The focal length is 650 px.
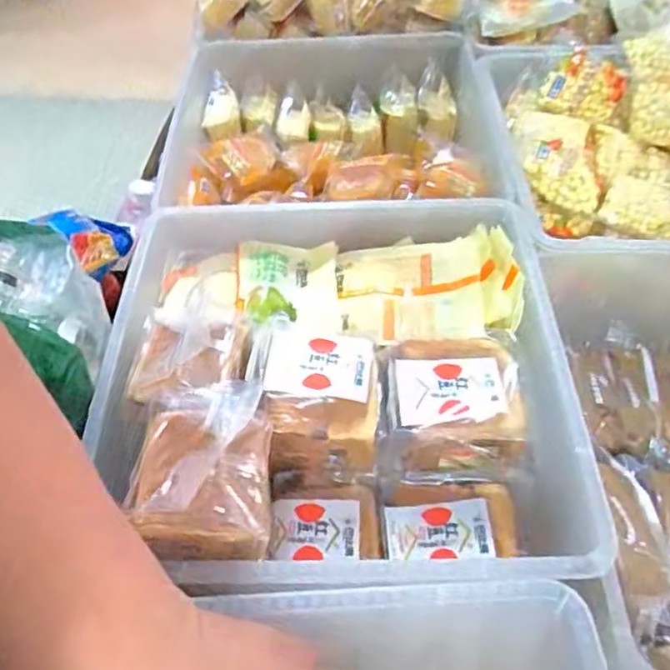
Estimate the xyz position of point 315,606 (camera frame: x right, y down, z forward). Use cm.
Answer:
(-1.0, 13.6, 32.7)

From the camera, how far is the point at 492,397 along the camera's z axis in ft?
1.37

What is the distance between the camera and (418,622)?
34.7 centimetres

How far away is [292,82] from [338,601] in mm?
591

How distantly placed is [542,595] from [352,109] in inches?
21.64

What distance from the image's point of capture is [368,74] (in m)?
0.75

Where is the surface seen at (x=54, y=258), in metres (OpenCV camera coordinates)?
(-0.185, -0.050, 0.429)

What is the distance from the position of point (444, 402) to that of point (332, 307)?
0.431ft

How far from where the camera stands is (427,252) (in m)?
0.52

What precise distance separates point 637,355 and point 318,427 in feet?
0.93

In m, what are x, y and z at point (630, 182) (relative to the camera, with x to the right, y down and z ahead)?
(0.269, -0.139, 0.594)

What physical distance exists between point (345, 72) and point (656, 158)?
1.095 feet

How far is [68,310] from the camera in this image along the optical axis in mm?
405

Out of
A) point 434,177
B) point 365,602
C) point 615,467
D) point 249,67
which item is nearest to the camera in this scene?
point 365,602

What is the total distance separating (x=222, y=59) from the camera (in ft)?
2.42

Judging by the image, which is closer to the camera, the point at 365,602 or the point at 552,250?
the point at 365,602

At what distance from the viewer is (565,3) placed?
0.71 m

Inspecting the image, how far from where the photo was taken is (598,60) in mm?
672

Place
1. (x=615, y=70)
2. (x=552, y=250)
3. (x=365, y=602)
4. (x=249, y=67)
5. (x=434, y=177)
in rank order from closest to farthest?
1. (x=365, y=602)
2. (x=552, y=250)
3. (x=434, y=177)
4. (x=615, y=70)
5. (x=249, y=67)

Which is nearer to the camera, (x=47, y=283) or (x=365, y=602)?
(x=365, y=602)

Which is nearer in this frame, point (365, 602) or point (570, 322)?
point (365, 602)

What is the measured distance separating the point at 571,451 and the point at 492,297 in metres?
0.14

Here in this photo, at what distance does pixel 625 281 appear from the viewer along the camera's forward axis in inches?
20.00
